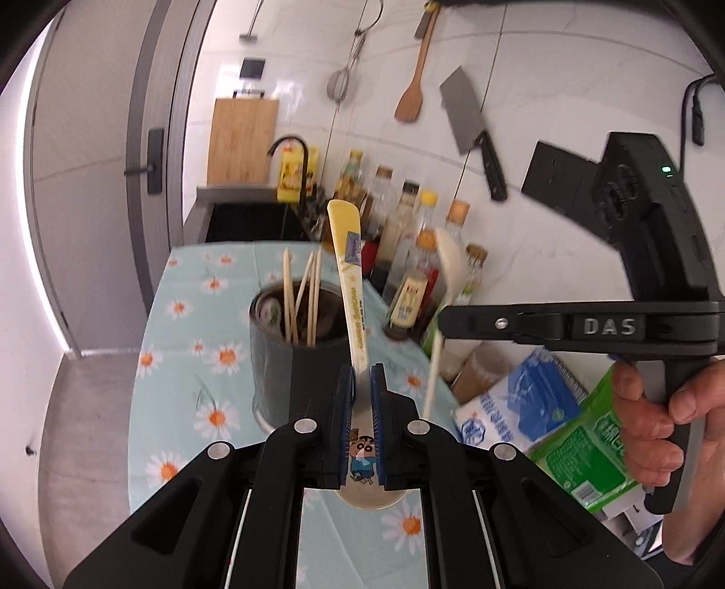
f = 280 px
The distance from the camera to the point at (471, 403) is 350 mm.
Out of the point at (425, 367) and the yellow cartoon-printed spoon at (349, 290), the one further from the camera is the point at (425, 367).
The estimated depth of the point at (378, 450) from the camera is 74 mm.
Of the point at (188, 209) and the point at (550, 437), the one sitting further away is the point at (188, 209).
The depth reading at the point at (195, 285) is 492 mm.
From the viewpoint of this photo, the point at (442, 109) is 456 mm away.
